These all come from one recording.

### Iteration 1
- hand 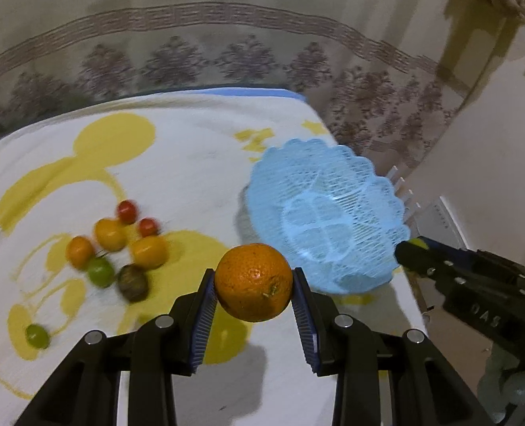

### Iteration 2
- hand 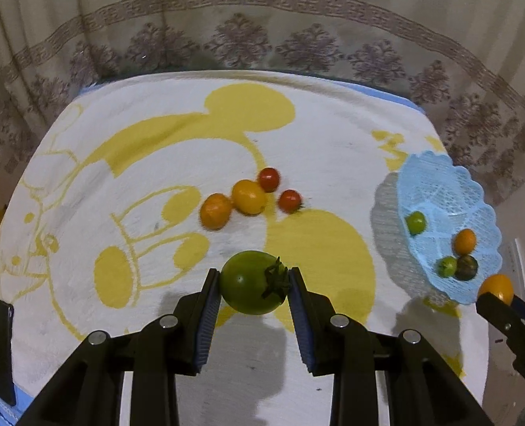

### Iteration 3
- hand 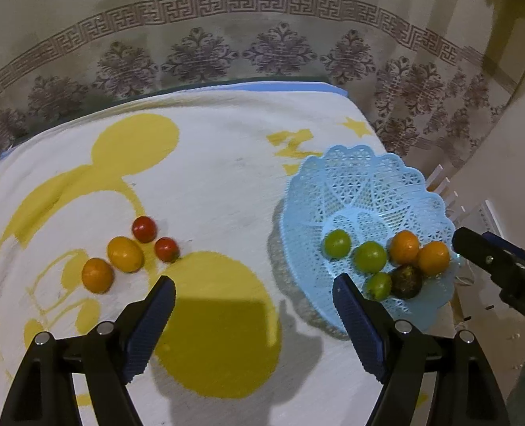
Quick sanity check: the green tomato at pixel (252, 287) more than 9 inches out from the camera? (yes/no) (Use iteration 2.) no
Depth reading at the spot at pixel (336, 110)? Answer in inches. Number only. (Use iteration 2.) 15.1
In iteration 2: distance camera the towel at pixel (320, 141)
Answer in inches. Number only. 13.6
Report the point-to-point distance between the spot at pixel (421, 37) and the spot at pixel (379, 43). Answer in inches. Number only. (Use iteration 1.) 5.7
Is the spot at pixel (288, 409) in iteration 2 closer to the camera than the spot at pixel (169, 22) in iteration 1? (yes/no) yes
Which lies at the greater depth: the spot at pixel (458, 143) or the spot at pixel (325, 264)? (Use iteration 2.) spot at pixel (458, 143)
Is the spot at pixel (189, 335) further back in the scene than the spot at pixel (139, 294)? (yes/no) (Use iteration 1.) no
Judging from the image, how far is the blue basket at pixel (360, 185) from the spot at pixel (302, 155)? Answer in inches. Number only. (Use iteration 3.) 3.3
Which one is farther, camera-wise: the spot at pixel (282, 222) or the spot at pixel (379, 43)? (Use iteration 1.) spot at pixel (379, 43)
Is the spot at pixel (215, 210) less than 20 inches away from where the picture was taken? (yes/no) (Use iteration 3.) yes
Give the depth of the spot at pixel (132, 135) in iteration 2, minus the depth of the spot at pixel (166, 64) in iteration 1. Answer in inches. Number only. -3.0
